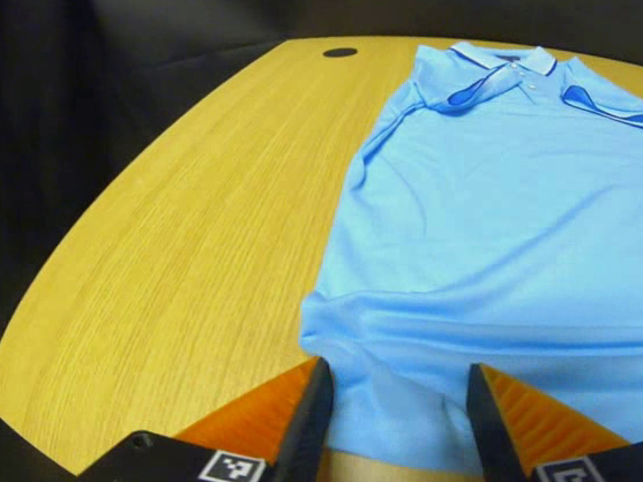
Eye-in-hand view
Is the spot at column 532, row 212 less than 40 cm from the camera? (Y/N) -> Y.
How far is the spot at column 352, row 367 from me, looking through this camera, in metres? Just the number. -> 0.150
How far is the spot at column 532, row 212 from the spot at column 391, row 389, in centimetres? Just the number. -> 14.8
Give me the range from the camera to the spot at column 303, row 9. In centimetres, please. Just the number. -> 54.6
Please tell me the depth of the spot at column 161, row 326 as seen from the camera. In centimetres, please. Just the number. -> 18.1
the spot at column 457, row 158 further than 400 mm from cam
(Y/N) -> N.
